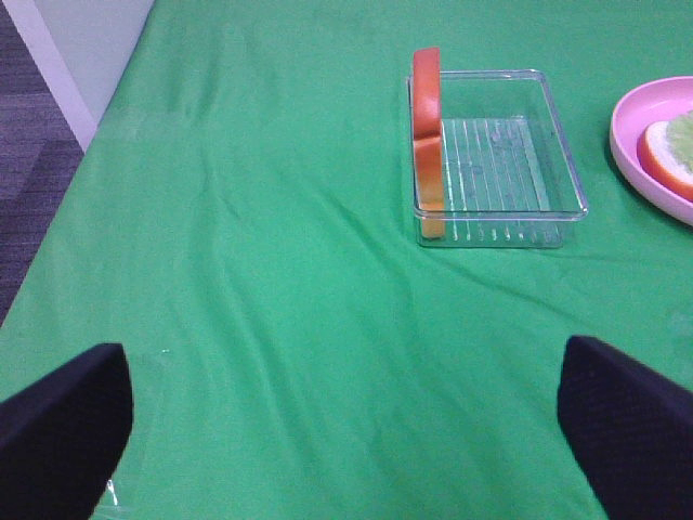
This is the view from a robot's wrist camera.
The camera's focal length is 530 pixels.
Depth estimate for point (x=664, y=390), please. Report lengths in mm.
about 92 mm
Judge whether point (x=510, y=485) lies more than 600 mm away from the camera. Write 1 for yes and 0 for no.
0
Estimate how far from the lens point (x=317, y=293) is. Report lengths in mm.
about 430 mm
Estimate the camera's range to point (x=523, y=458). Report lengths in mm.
about 344 mm
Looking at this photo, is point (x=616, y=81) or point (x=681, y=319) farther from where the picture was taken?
point (x=616, y=81)
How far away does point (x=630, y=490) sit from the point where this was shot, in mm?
about 96 mm
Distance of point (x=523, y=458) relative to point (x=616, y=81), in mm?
about 442 mm
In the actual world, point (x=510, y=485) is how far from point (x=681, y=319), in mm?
about 190 mm
